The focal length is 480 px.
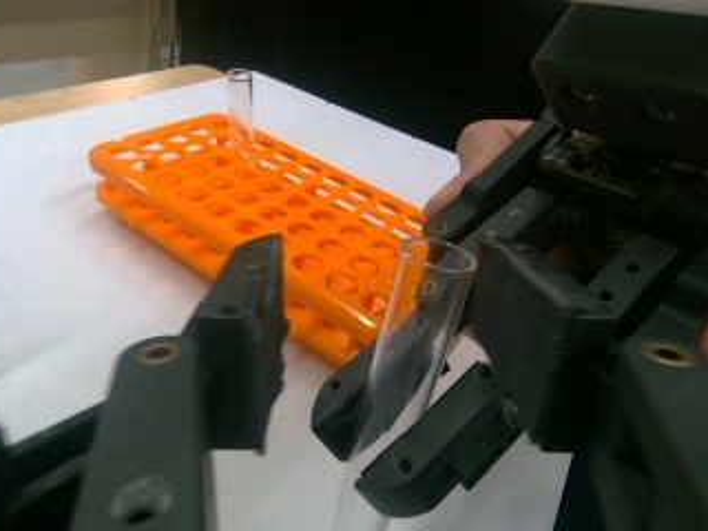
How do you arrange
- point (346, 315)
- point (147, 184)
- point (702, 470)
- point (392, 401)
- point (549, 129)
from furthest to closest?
point (147, 184)
point (346, 315)
point (549, 129)
point (392, 401)
point (702, 470)

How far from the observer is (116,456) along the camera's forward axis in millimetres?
50

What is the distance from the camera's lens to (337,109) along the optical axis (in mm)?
582

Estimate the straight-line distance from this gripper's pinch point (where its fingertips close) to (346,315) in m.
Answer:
0.12

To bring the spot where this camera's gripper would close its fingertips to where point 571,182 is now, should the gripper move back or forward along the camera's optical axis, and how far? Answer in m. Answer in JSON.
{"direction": "forward", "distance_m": 0.020}

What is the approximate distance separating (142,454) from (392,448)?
0.06 meters

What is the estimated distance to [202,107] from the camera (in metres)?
0.52

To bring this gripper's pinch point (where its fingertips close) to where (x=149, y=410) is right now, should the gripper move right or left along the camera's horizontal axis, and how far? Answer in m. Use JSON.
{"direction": "left", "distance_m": 0.029}

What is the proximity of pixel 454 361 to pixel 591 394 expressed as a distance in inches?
8.87

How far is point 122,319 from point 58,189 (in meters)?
0.15

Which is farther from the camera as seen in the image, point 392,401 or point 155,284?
point 155,284

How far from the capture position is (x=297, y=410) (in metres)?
0.24

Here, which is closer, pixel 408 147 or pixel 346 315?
pixel 346 315

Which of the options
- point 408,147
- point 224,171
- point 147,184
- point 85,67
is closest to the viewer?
point 147,184

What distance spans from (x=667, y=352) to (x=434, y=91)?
1169 millimetres

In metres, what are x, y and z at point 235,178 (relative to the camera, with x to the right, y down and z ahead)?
(-0.079, -0.058, 0.316)

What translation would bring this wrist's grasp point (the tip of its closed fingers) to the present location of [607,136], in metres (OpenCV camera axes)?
(0.060, -0.041, 0.011)

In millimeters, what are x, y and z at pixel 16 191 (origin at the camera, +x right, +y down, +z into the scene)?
(-244, -54, 333)

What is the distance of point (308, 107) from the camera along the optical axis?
0.57 metres

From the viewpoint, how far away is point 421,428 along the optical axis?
0.340 feet

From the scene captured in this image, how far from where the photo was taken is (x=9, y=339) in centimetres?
23.7

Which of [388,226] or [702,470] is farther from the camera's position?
[388,226]

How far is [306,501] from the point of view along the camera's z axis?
207 millimetres

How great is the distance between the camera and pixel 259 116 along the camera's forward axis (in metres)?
0.52

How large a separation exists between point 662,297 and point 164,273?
0.875 ft

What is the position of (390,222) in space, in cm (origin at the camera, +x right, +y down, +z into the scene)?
(2.3, -2.8, 31.1)

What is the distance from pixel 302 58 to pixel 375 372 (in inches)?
54.54
